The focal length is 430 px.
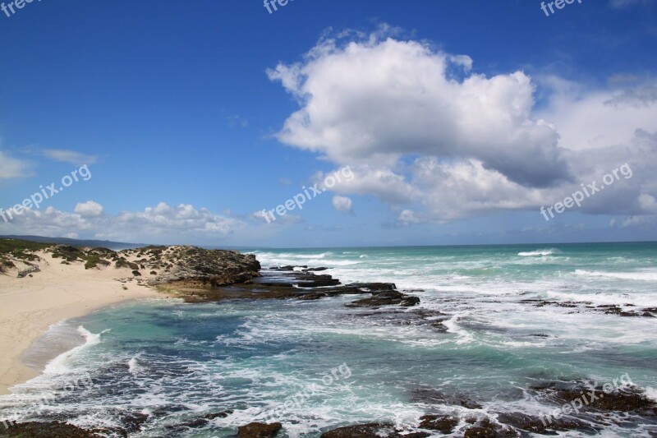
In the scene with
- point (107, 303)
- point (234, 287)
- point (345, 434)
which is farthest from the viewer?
point (234, 287)

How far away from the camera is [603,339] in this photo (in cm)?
1588

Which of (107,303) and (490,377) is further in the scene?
(107,303)

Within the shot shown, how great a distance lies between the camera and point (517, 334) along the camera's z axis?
17047mm

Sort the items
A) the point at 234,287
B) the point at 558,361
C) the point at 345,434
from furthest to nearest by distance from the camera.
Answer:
the point at 234,287, the point at 558,361, the point at 345,434

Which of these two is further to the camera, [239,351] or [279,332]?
[279,332]

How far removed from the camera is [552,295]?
90.6ft

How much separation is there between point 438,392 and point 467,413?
136 centimetres

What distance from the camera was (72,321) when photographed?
1936 cm

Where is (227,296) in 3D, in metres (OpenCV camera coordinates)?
(-7.12, 5.42, 29.95)

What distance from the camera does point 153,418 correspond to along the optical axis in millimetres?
9086

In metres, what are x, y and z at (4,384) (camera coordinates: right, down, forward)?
(-7.99, 4.07, 10.52)

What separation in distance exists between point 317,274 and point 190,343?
36012 mm

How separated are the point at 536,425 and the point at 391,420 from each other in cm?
295

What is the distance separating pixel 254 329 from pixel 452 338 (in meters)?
8.44

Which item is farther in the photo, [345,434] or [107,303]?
[107,303]

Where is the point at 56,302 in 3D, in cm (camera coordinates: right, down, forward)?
(-1502, 462, 2353)

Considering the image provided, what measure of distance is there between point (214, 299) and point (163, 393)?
18.2 metres

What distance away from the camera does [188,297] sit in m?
29.1

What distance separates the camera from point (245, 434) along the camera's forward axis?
8.32 meters

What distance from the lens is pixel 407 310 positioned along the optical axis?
2328cm

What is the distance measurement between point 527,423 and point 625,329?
465 inches

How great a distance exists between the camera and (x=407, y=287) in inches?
1400
